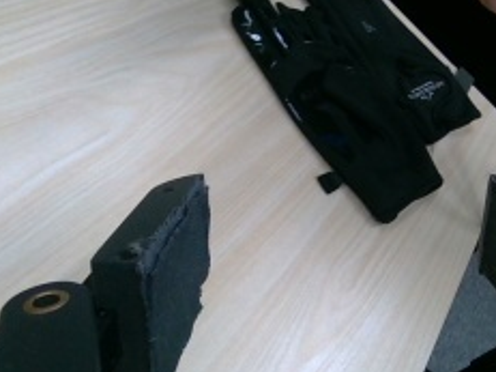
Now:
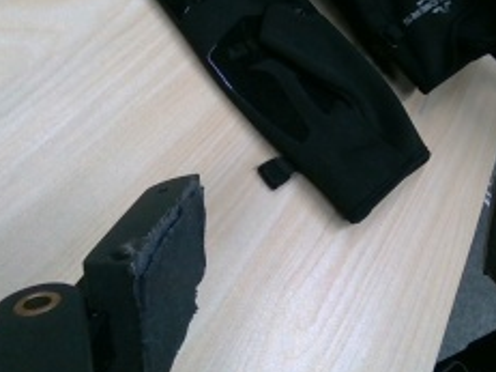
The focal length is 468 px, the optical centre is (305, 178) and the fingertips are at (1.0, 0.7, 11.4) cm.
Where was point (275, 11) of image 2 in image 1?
[333, 68]
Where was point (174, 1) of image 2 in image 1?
[264, 58]
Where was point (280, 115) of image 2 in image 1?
[334, 142]
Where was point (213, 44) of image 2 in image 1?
[290, 89]
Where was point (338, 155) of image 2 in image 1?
[375, 174]
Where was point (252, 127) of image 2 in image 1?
[314, 149]
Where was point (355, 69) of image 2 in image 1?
[388, 114]
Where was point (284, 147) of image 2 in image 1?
[336, 165]
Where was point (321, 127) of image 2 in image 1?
[363, 153]
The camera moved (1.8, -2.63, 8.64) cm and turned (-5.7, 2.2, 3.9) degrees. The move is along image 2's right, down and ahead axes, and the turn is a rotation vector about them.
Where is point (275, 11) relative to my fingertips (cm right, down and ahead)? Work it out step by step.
Match in image 1: (333, 68)
Lens distortion: small
Without the rotation = (333, 68) rotated by (5.7, -2.2, -3.9) degrees = (306, 17)
Shift in x = 306 − 275 = 31 px
Pixels from centre = 306 − 305 = 1 px
Depth = (focal length × move right − pixels from centre × move ahead) / shift = (468 × 1.8 − 1 × 8.64) / 31 = (842.4 − 8.64) / 31 = 833.76 / 31 = 26.9 cm
Right of the camera = (x − centre x) × depth / focal length = (275 − 305) × 26.9 / 468 = -1.7 cm
Down from the camera = (y − centre y) × depth / focal length = (11 − 178) × 26.9 / 468 = -9.6 cm
From the fingertips = (right, down, depth) − fingertips = (-1.7, -9.6, 26.9) − (1.0, 0.7, 11.4) = (-2.7, -10.3, 15.5) cm
Between the fingers? no
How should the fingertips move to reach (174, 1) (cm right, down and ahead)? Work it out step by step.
Match in image 1: (264, 58)
Lens distortion: small
Without the rotation = (264, 58) rotated by (5.7, -2.2, -3.9) degrees = (234, 10)
Shift in x = 234 − 174 = 60 px
Pixels from centre = 234 − 305 = -71 px
Depth = (focal length × move right − pixels from centre × move ahead) / shift = (468 × 1.8 − (-71) × 8.64) / 60 = (842.4 − (-613.44)) / 60 = 1455.84 / 60 = 24.3 cm
Right of the camera = (x − centre x) × depth / focal length = (174 − 305) × 24.3 / 468 = -6.8 cm
Down from the camera = (y − centre y) × depth / focal length = (1 − 178) × 24.3 / 468 = -9.2 cm
From the fingertips = (right, down, depth) − fingertips = (-6.8, -9.2, 24.3) − (1.0, 0.7, 11.4) = (-7.8, -9.9, 12.9) cm
Between the fingers? no
